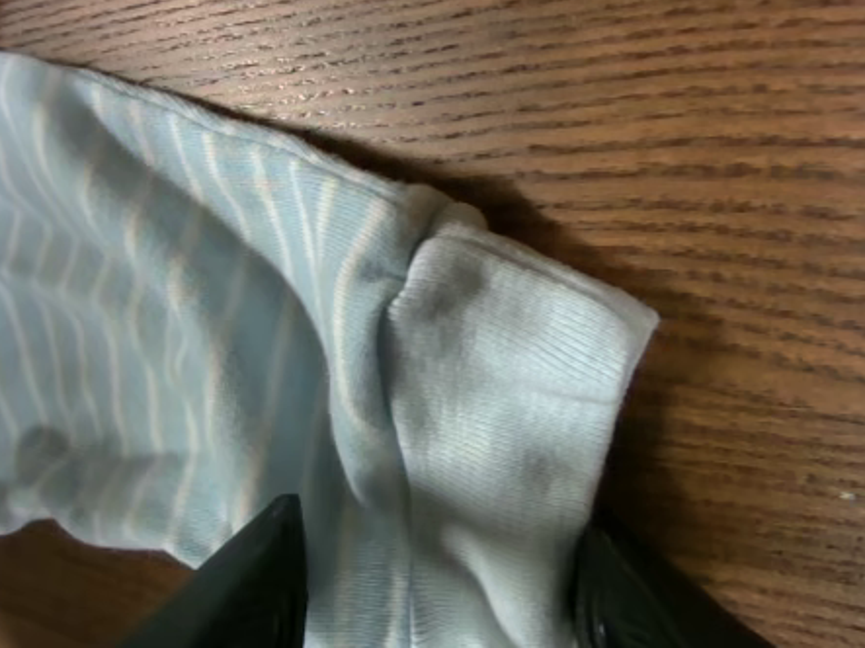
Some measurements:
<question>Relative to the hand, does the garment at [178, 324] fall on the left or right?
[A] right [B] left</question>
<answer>B</answer>
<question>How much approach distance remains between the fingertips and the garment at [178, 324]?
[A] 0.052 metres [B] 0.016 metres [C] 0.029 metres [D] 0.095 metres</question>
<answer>C</answer>
